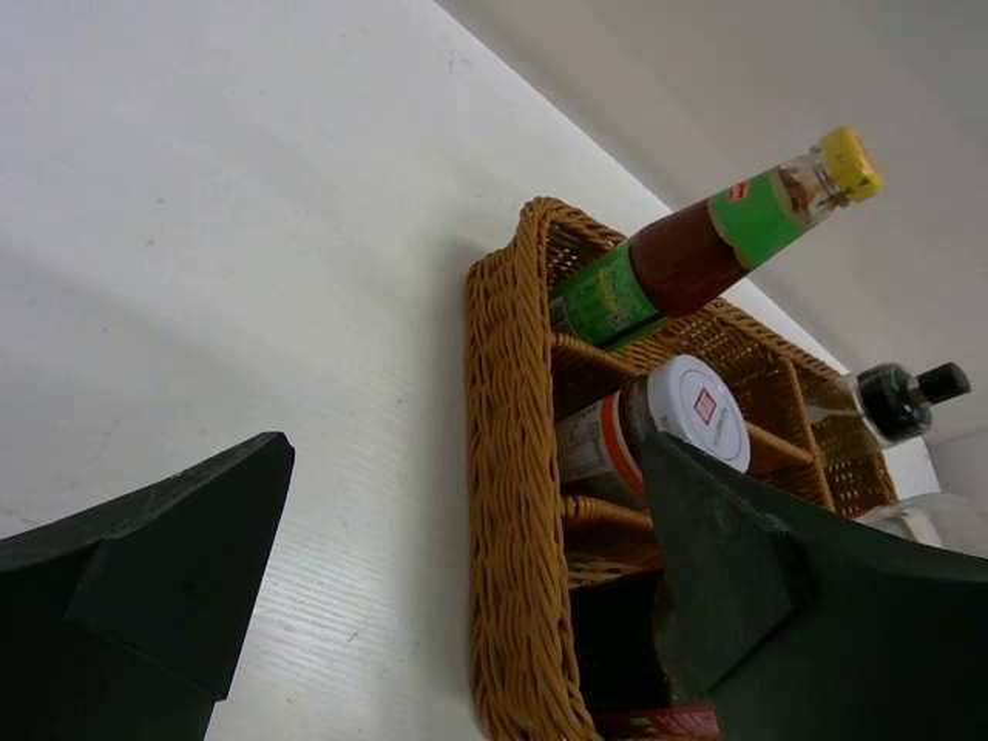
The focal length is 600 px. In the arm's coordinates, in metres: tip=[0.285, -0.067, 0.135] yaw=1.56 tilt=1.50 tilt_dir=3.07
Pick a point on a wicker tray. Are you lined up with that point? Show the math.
Wicker tray: at (544, 544)
Going straight down, the gripper lands at: (272, 564)
Gap right in the image ≈ 0.087 m
Gap up in the image ≈ 0.010 m
Image right, in the arm's axes = (cos(yaw), sin(yaw)) = (cos(1.56), sin(1.56)) = (0.011, 1.000)
Image up, in the arm's axes = (-sin(yaw), cos(yaw)) = (-1.000, 0.011)
Move = gap right · image right + gap up · image up = 0.087 · (0.011, 1.000) + 0.010 · (-1.000, 0.011) = (-0.009, 0.087) m
New position = tip + move = (0.285, -0.067) + (-0.009, 0.087) = (0.276, 0.020) m
Distance to move = √((-0.009)² + 0.087²) = 0.087 m
Lined up (within 0.02 m)? 0.087 ≥ 0.02, so no
